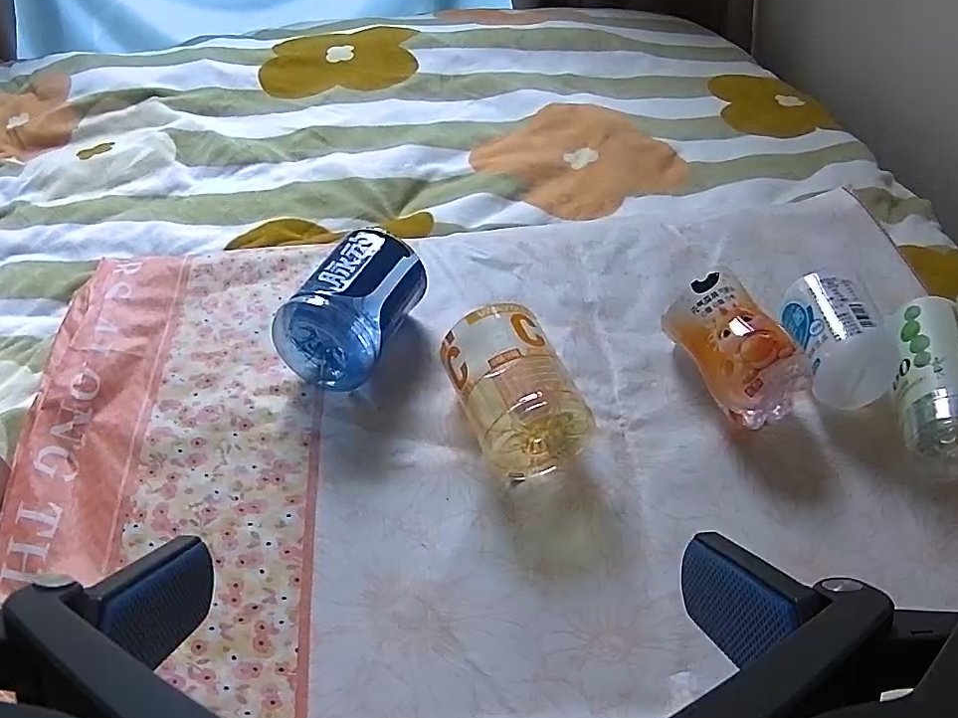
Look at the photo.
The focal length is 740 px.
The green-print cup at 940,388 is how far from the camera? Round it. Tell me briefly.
The camera sees the green-print cup at 940,388 at a depth of 0.36 meters.
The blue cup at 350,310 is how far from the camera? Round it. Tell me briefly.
The camera sees the blue cup at 350,310 at a depth of 0.41 meters.
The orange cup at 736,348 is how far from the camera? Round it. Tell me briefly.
The camera sees the orange cup at 736,348 at a depth of 0.39 meters.
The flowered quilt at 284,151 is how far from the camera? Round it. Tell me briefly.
The camera sees the flowered quilt at 284,151 at a depth of 0.98 meters.
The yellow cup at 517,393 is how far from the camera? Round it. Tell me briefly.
The camera sees the yellow cup at 517,393 at a depth of 0.37 meters.
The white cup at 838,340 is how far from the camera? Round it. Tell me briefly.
The camera sees the white cup at 838,340 at a depth of 0.39 meters.
